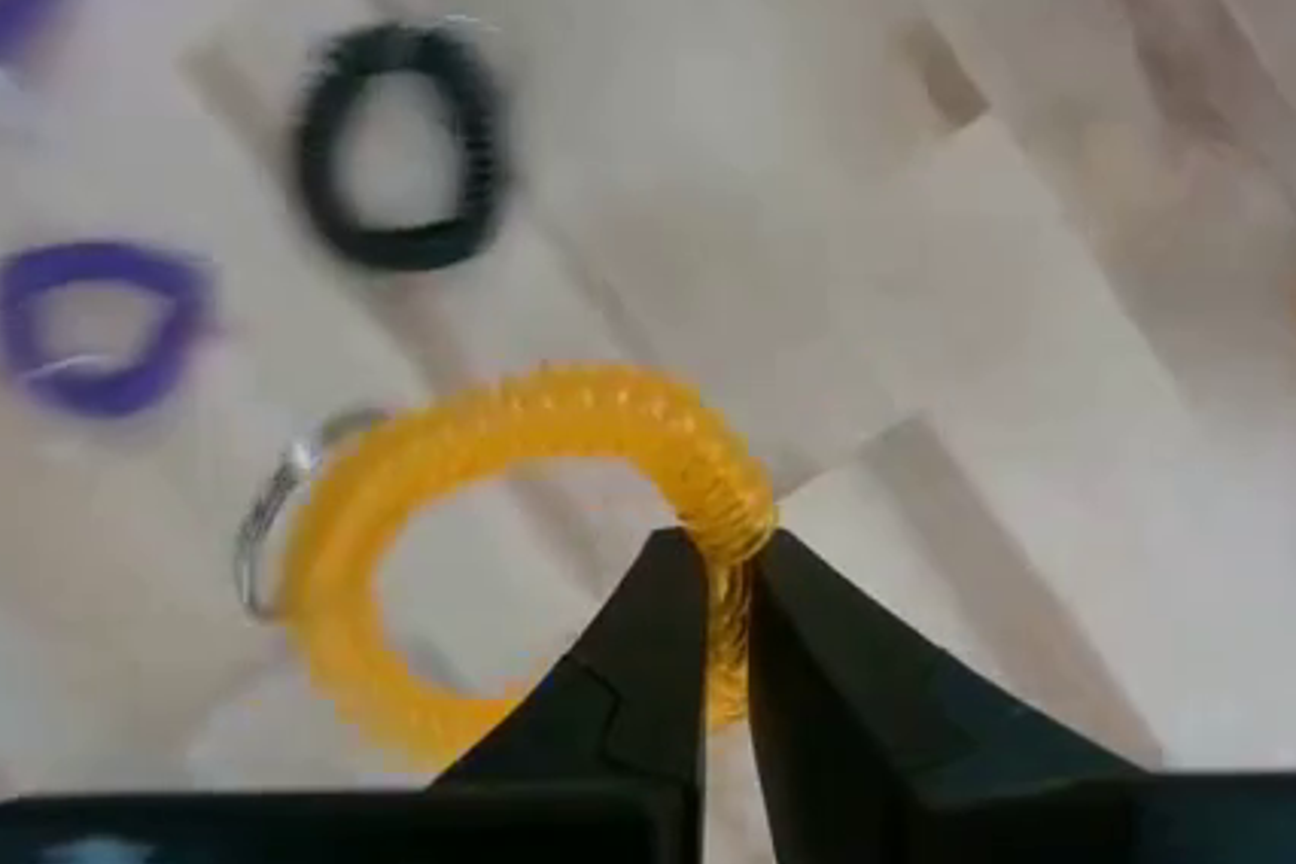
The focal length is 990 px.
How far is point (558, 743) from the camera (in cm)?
6.2
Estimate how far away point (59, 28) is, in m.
0.22
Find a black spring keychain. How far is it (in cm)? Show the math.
Position in the image: (390, 50)
Edge pixels: (400, 25), (400, 269)
Size in the image = 269 - 25 = 244 px
True size ≈ 5.1 cm
Depth = focal length × true size / size in the image = 990 × 5.1 / 244 = 20.7 cm
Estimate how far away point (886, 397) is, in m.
0.21
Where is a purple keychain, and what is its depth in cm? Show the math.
Position in the image: (108, 393)
Edge pixels: (98, 241), (98, 418)
Size in the image = 418 - 241 = 177 px
True size ≈ 4.3 cm
Depth = focal length × true size / size in the image = 990 × 4.3 / 177 = 24.1 cm
